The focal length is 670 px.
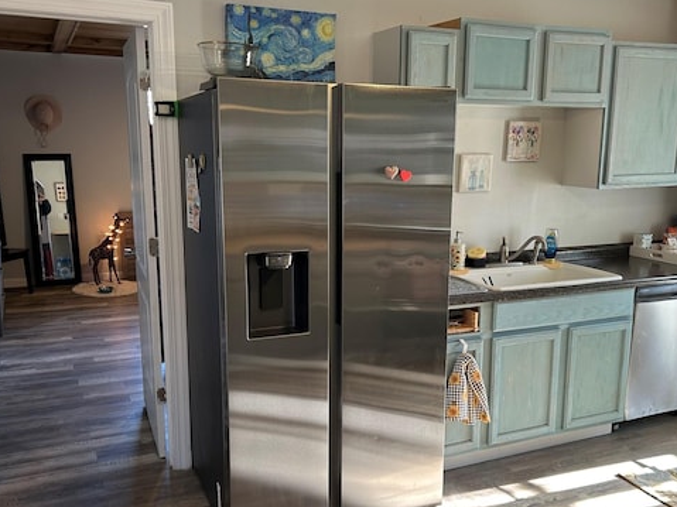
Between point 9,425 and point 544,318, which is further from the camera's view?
point 9,425

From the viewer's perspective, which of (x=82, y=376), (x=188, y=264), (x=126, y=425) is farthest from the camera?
(x=82, y=376)

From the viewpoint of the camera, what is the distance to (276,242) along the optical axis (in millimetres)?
2419

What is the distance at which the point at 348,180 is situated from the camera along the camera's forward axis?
2.48 meters

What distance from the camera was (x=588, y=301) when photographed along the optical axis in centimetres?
330

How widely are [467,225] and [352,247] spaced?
4.53 ft

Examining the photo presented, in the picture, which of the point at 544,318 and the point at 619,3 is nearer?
the point at 544,318

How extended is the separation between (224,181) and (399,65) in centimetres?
119

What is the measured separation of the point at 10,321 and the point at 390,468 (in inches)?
175

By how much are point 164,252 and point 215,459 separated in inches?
38.2

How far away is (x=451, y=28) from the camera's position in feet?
10.4

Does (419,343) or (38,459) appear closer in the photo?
(419,343)

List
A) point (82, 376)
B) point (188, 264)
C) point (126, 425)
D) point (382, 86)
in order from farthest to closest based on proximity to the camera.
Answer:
1. point (82, 376)
2. point (126, 425)
3. point (188, 264)
4. point (382, 86)

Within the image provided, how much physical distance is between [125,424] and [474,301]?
83.4 inches

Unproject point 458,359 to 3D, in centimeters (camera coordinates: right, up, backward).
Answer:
(55, -48, -301)

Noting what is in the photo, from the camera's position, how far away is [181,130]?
9.66 feet

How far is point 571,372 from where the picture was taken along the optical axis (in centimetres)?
332

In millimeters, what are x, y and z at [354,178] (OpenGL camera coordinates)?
(59, 276, -2486)

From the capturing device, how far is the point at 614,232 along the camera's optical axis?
414cm

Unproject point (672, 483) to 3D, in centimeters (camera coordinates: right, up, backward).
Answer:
(159, -109, -307)

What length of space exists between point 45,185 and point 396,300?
575 centimetres

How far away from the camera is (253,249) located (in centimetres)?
239

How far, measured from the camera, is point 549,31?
3318 millimetres
